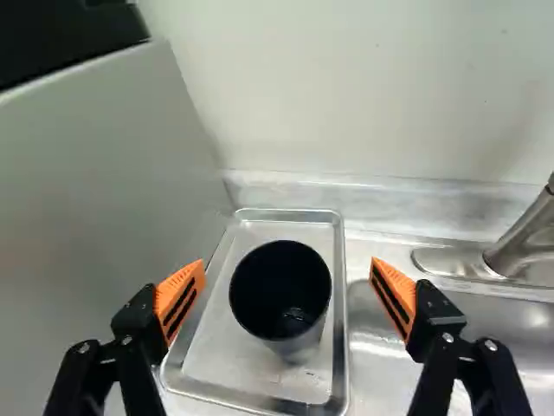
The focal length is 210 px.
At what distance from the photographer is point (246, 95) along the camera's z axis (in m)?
0.331

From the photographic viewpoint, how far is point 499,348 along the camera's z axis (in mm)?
95

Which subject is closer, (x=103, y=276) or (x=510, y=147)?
(x=103, y=276)

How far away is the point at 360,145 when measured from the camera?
0.348 m

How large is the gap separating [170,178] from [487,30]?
40.9 centimetres

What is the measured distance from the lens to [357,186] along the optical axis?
1.248 feet

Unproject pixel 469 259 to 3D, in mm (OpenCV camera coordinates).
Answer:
(307, 73, 340)

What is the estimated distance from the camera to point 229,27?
0.890 feet

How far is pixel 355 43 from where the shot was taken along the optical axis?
0.841 ft

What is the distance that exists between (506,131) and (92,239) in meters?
0.517

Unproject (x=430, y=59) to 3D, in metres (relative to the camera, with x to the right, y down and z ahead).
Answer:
(0.180, -0.193, 0.250)

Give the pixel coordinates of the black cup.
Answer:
(282,295)

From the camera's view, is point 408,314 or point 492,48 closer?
point 408,314

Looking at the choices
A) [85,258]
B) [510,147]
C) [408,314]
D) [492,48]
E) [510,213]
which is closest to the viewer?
[408,314]

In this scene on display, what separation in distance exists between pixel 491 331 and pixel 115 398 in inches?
19.07

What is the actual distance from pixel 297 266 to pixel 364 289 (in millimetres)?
182

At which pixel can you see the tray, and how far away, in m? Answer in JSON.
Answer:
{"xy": [215, 365], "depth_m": 0.278}

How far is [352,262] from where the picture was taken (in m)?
0.371

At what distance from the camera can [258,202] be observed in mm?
450
